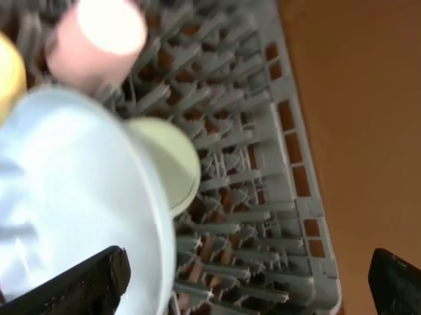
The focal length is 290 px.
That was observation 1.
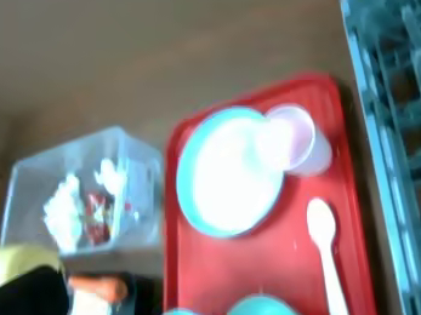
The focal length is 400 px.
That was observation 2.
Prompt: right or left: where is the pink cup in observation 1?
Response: left

